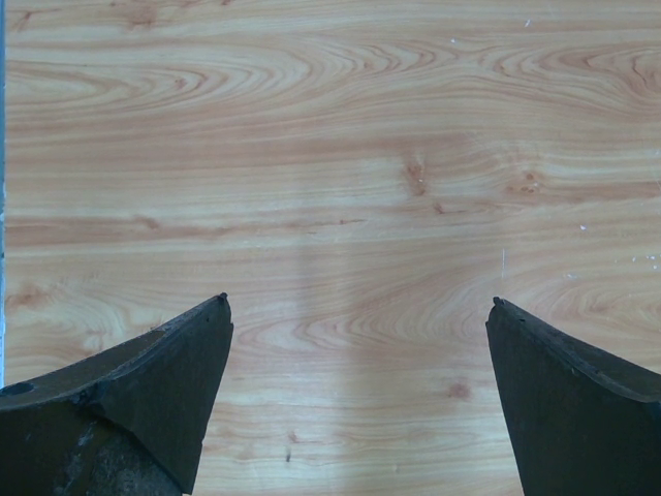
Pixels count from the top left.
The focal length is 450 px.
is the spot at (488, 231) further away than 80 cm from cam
no
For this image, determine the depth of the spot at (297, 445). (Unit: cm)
Estimated at 33.7 cm.
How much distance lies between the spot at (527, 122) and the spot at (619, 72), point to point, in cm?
I get 9.0 cm.
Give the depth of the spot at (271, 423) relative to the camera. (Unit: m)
That's 0.340 m.
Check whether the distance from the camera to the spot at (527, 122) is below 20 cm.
no
